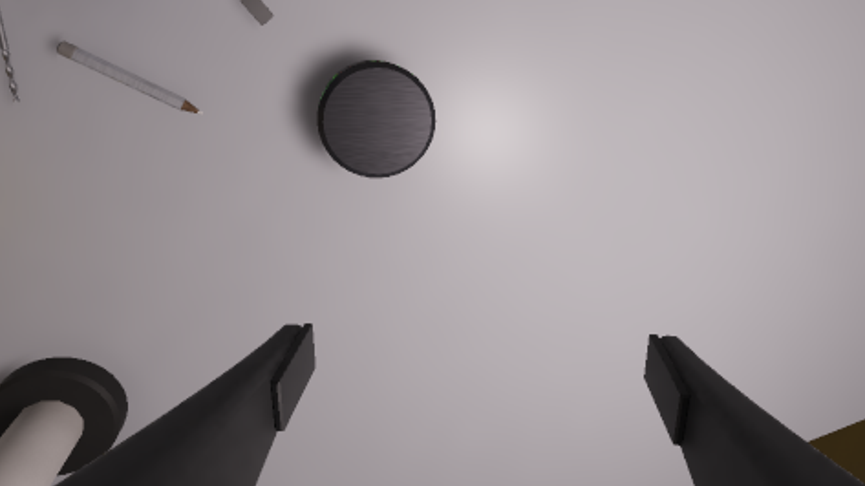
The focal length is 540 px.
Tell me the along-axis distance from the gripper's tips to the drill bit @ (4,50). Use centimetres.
That'd be 25.3 centimetres.

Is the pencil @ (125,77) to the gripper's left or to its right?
From what I can see, left.

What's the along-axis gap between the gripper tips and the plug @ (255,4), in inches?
11.6 inches or so.

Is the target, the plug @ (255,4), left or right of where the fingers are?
left

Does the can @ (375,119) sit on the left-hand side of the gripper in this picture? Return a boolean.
true

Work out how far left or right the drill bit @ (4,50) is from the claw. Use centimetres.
Around 30.9 centimetres to the left.

